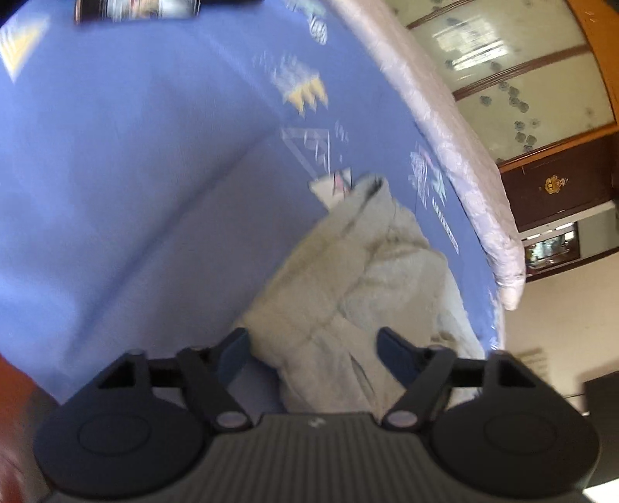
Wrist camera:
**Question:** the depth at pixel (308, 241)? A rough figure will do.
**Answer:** 23 cm

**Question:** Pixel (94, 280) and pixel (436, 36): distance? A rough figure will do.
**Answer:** 227 cm

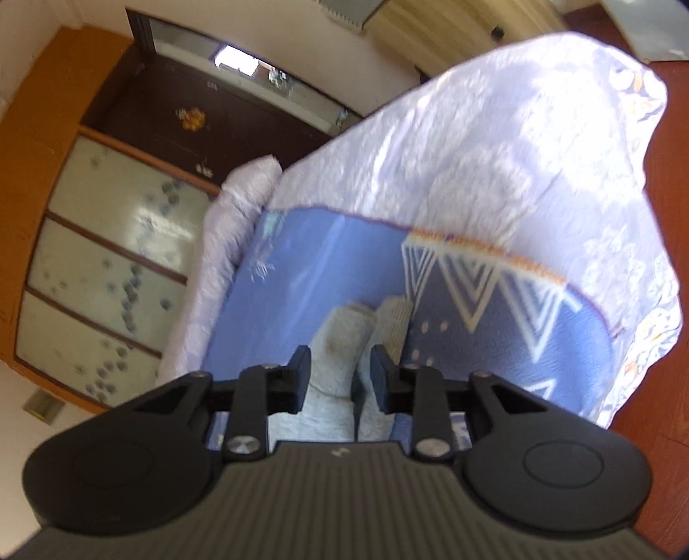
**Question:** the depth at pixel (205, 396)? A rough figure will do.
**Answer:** 8 cm

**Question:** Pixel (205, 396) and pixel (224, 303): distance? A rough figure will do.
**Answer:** 87 cm

